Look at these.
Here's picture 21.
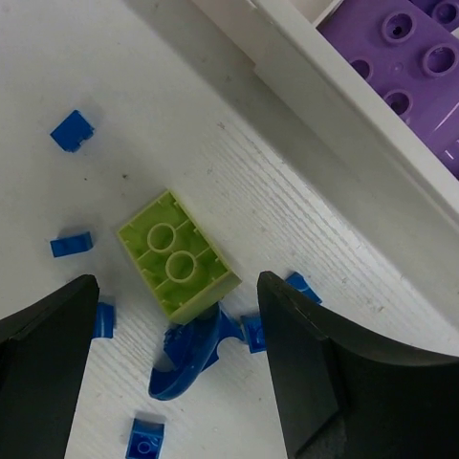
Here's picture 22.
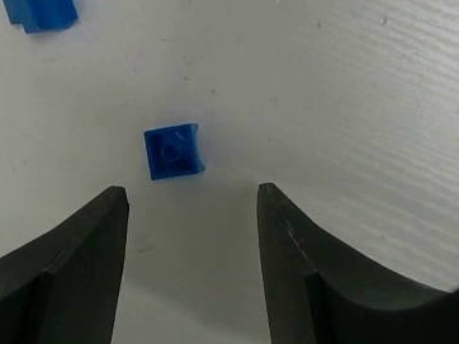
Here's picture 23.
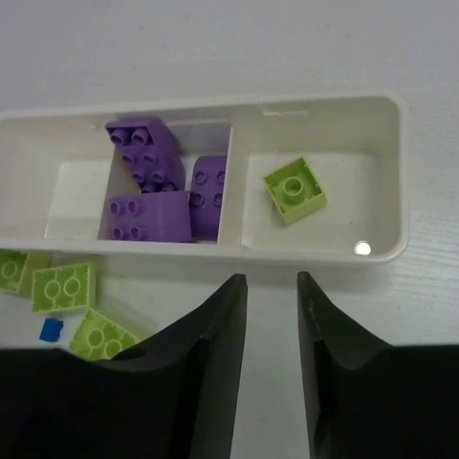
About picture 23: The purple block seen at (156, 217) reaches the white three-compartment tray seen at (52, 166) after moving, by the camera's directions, 11.4 cm to the left, 4.5 cm up and 7.8 cm forward.
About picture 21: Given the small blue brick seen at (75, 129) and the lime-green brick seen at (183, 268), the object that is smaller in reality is the small blue brick.
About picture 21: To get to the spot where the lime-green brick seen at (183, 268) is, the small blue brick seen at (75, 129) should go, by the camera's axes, 4.6 cm to the right, 5.8 cm down and 0.5 cm back.
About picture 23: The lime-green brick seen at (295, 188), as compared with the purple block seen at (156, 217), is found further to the right in the image.
